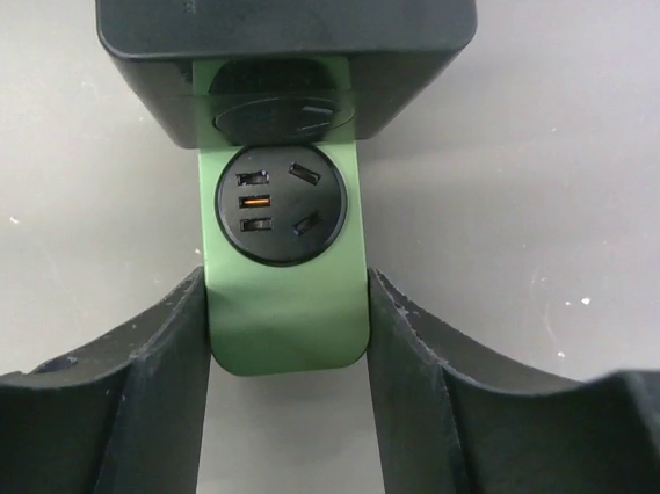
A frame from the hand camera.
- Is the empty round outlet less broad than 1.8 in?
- yep
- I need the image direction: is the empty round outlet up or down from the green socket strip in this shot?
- up
